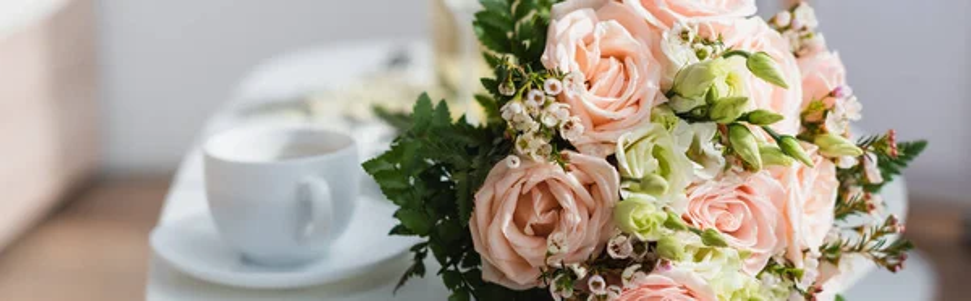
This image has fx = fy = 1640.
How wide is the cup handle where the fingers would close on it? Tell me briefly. The cup handle: about 2.0 cm.
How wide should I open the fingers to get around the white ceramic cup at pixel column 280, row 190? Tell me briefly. Close to 8.4 cm.
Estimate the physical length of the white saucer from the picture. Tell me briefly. close to 14.7 cm
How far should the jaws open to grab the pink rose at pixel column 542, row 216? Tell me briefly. About 7.7 cm.
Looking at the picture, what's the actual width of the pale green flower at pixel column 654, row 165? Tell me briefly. Best guess: 4.4 cm.
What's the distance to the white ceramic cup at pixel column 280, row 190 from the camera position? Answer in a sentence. The camera is 90.2 cm from the white ceramic cup at pixel column 280, row 190.
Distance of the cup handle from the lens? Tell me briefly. 90.7 cm from the camera.
